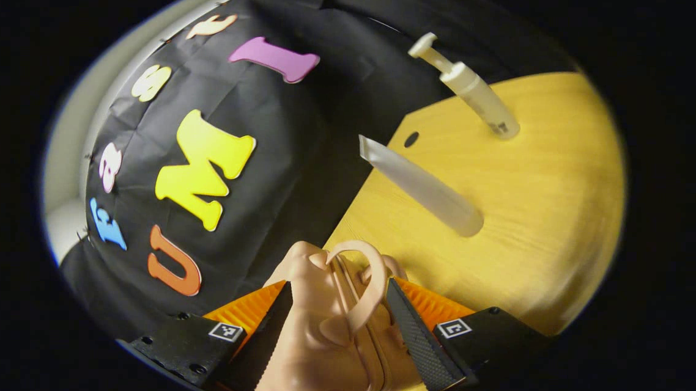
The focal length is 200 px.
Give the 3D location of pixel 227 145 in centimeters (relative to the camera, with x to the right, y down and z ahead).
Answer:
(-33.1, -16.1, 44.4)

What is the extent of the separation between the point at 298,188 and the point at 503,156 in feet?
1.526

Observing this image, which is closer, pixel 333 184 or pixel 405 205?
pixel 405 205

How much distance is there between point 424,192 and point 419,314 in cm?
10.9

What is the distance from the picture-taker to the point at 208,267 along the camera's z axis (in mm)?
482

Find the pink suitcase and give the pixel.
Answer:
(325, 338)

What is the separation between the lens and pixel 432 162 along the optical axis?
0.352 meters

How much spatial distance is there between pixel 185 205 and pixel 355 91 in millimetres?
648

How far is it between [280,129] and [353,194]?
0.953 feet

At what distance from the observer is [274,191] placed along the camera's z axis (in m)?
0.491

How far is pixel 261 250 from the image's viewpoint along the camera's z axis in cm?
51.0

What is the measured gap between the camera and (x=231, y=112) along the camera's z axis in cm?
42.8

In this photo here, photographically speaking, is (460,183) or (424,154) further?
(424,154)

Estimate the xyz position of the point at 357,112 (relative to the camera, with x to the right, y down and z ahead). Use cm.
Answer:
(2.8, -27.0, 50.5)

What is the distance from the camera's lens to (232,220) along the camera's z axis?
47.8cm

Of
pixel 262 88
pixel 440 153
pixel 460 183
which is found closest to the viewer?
pixel 460 183

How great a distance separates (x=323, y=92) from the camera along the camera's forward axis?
0.475m

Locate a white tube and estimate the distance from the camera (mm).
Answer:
[422, 189], 154 mm

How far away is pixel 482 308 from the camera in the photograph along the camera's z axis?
0.419ft

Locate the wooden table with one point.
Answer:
[533, 222]

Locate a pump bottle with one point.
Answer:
(471, 91)
